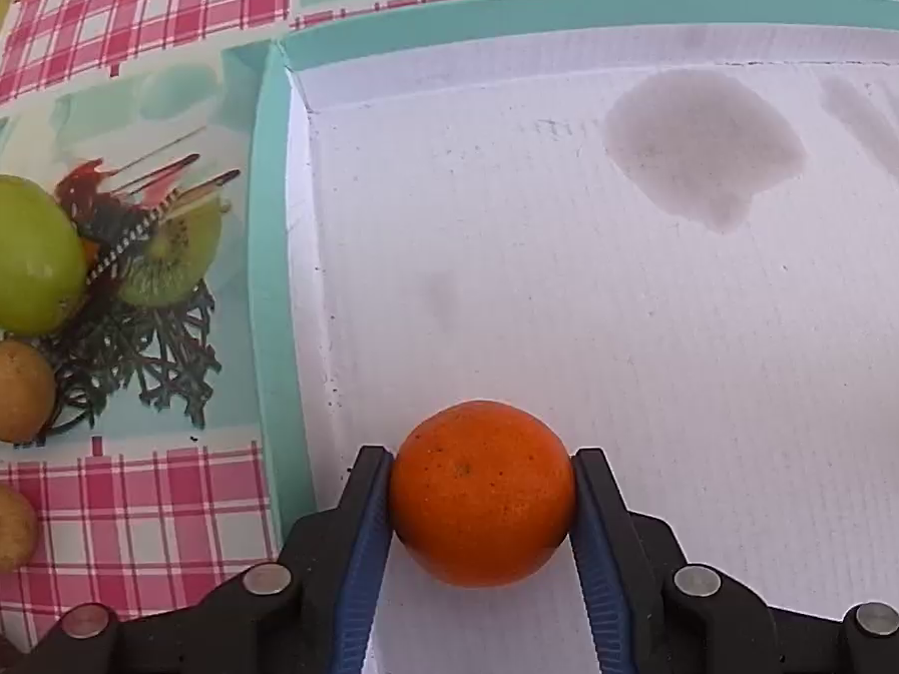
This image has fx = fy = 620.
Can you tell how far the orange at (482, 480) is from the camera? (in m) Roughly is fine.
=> 0.10 metres
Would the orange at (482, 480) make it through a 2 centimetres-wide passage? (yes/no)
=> no
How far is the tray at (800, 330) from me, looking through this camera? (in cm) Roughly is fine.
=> 14 centimetres
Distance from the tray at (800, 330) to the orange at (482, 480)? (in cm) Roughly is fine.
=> 9 centimetres
